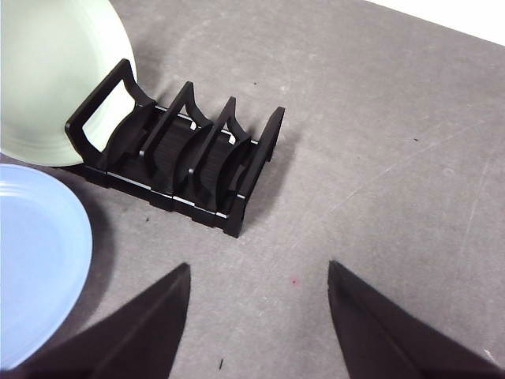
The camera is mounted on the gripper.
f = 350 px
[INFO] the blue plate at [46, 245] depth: 325 mm
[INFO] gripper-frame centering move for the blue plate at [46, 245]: Left: 194 mm, then down: 94 mm
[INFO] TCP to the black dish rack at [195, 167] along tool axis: 191 mm
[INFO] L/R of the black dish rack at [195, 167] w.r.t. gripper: Left
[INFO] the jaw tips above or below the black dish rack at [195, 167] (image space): Below
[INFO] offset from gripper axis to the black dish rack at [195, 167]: Left: 56 mm, then down: 23 mm
